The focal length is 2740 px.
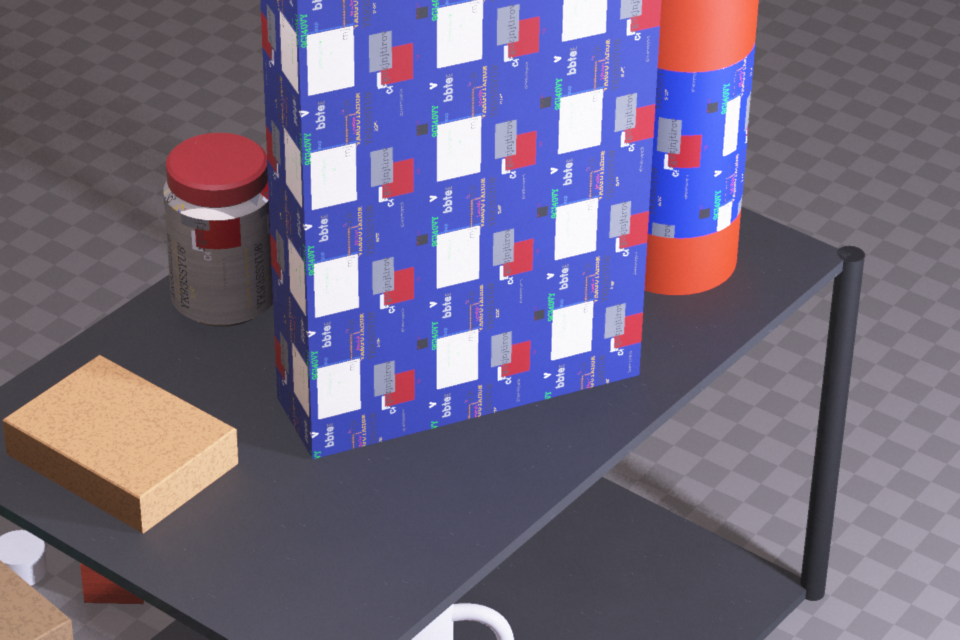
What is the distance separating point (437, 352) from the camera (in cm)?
144.2

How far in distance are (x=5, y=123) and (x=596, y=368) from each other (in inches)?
33.51

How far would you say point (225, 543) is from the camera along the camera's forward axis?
4.584ft

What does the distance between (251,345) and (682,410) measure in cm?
47.3

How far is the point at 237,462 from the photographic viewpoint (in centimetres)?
144.6

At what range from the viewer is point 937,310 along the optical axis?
2012mm

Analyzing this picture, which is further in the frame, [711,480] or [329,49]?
[711,480]

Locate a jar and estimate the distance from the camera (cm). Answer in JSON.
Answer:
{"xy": [218, 229], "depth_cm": 149.5}

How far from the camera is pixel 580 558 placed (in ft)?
5.839

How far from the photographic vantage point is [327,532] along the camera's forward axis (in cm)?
140.5

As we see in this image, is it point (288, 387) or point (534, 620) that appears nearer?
point (288, 387)

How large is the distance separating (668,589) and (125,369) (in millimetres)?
448

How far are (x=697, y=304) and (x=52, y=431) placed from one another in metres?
0.379

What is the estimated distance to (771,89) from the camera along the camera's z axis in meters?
2.251

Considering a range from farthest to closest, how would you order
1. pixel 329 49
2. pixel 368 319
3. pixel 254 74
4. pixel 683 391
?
pixel 254 74 → pixel 683 391 → pixel 368 319 → pixel 329 49

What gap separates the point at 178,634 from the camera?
1.719m

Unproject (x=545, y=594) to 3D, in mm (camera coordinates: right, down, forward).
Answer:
(42, 176, 1752)

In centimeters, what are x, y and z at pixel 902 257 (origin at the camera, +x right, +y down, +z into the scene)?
(31.8, -4.7, 206.4)
